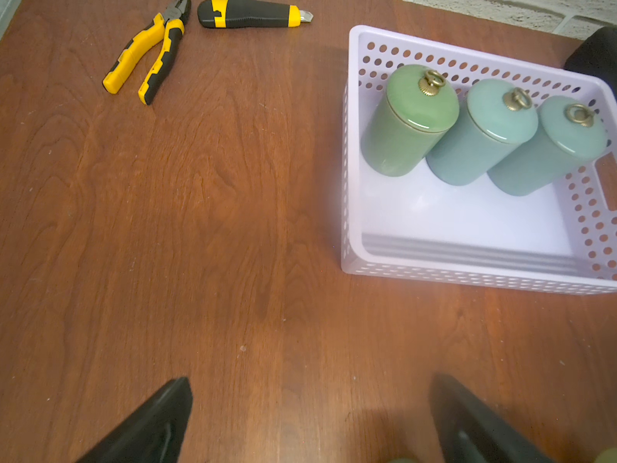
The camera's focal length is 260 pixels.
### From the camera's point of view, which is nearer: point (366,310) or point (514,181)? Answer in JSON.
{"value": "point (366,310)"}

### how far away is point (57,359) from the camera in this shot
In centimeters, please. Answer in JSON.
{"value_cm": 22}

### Distance of point (423,185) from the lens, in centimeters? Answer in JSON.
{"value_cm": 33}

### What's the depth of point (383,147) in this frame, in centimeters? Answer in JSON.
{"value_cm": 30}

